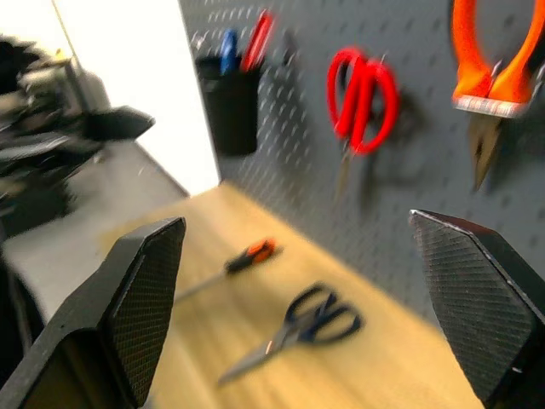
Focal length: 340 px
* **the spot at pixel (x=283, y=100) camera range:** 42.9 centimeters
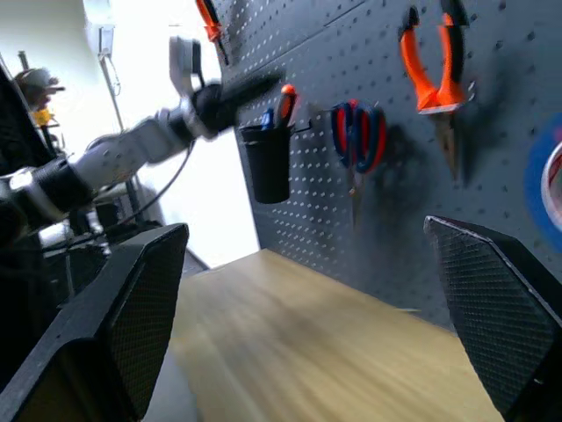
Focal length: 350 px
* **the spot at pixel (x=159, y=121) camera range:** 43.2 centimeters
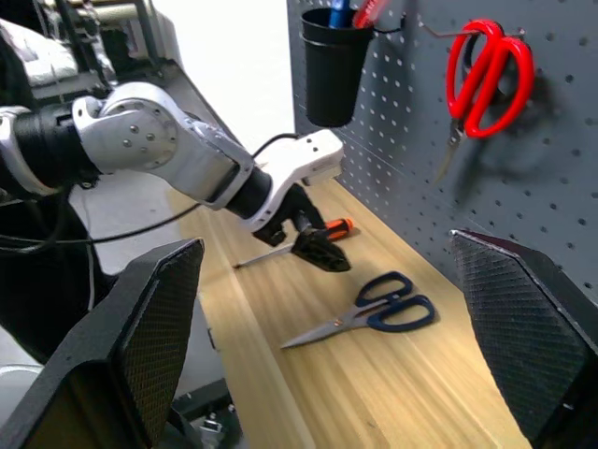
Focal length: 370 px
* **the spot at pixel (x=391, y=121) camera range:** 46.0 centimeters
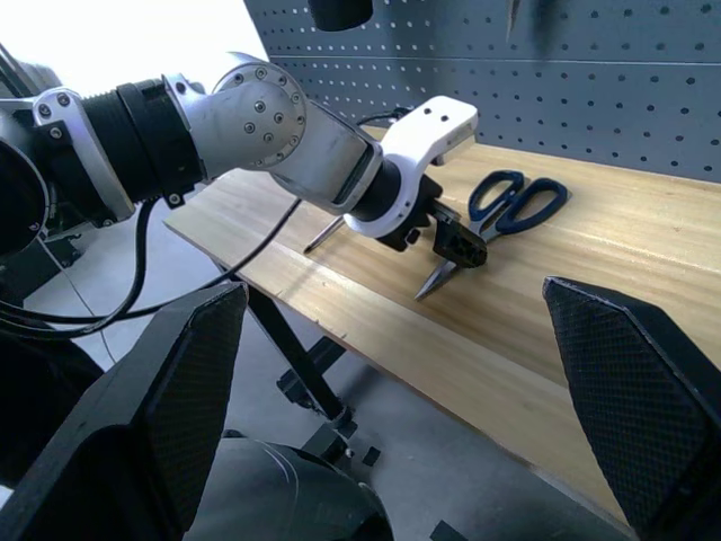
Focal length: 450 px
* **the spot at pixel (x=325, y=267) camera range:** 45.5 centimeters
